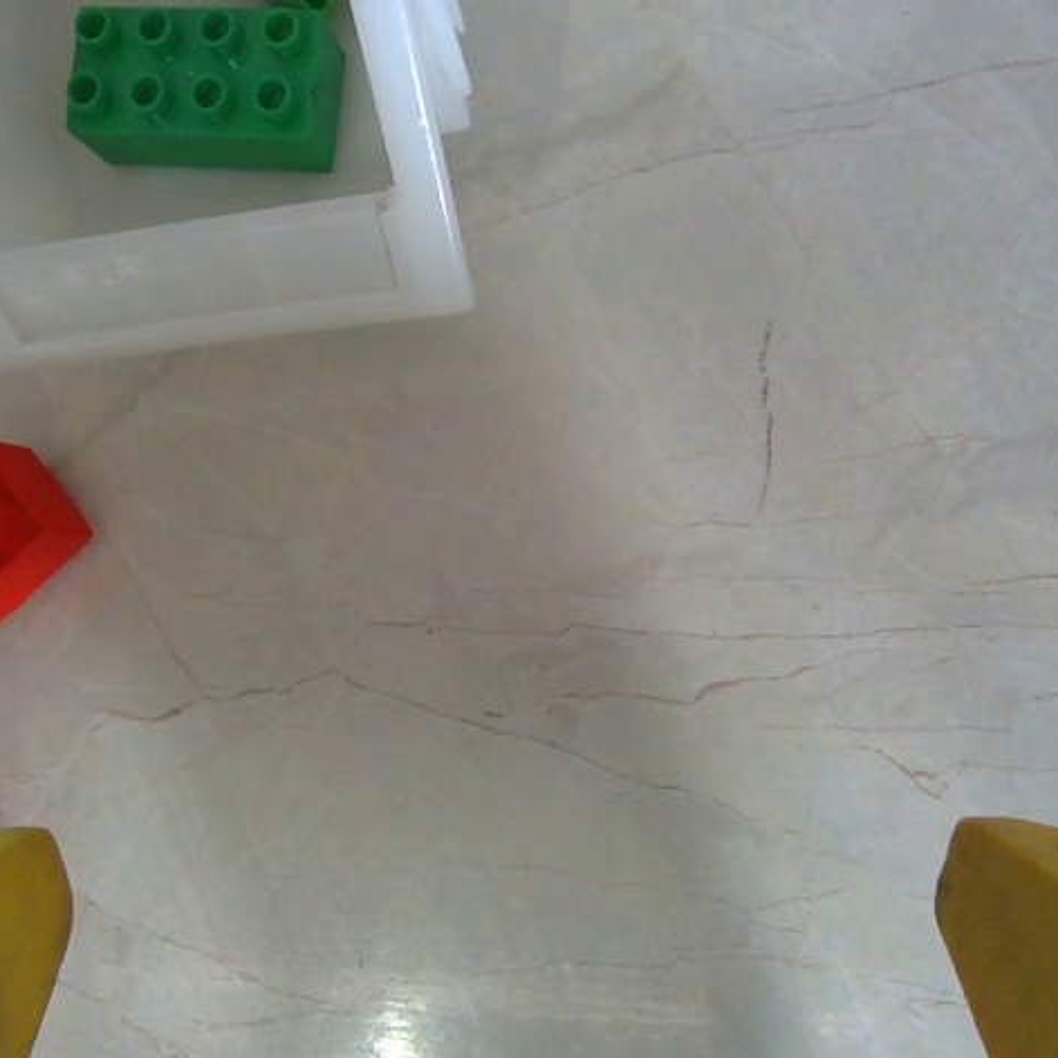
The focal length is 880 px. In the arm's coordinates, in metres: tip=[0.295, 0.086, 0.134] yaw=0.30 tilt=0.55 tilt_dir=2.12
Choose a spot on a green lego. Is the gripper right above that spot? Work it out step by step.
Green lego: at (196, 88)
Where the gripper would land: (573, 720)
Offset right in the picture ≈ -0.086 m
Offset up in the picture ≈ 0.152 m
Picture right, in the arm's axes = (cos(yaw), sin(yaw)) = (cos(0.30), sin(0.30)) = (0.955, 0.296)
Picture up, in the arm's axes = (-sin(yaw), cos(yaw)) = (-0.296, 0.955)
Move = offset right * picture right + offset up * picture up = -0.086 * (0.955, 0.296) + 0.152 * (-0.296, 0.955) = (-0.127, 0.120) m
Goal = tip + move = (0.295, 0.086) + (-0.127, 0.120) = (0.168, 0.206) m
Distance to move = sqrt((-0.127)^2 + 0.120^2) = 0.175 m
Lined up (within 0.02 m)? 0.175 >= 0.02, so no
